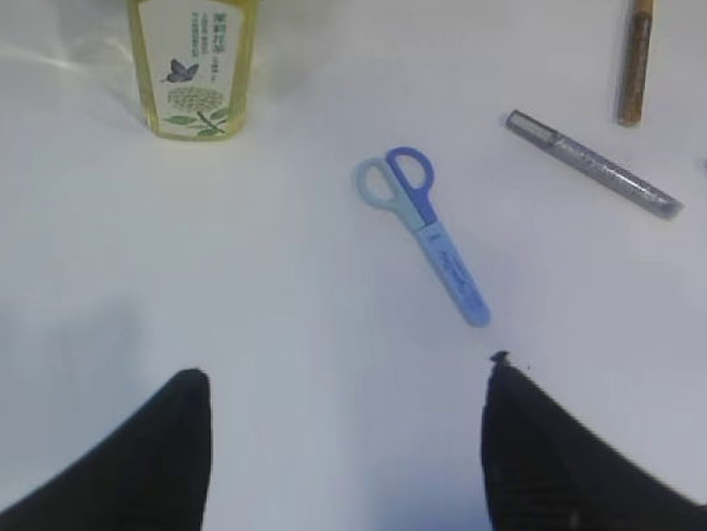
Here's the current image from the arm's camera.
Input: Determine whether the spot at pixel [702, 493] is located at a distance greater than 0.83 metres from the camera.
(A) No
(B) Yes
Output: A
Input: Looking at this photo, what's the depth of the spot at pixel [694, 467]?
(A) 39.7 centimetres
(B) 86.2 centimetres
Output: A
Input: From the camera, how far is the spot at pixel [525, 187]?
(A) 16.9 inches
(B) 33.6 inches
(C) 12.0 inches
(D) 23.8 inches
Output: A
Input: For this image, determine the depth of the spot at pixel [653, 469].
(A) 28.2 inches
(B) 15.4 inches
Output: B
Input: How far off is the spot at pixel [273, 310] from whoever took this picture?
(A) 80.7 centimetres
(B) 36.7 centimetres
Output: B
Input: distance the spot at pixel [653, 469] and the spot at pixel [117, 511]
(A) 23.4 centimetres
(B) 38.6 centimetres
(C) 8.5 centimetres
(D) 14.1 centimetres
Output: B
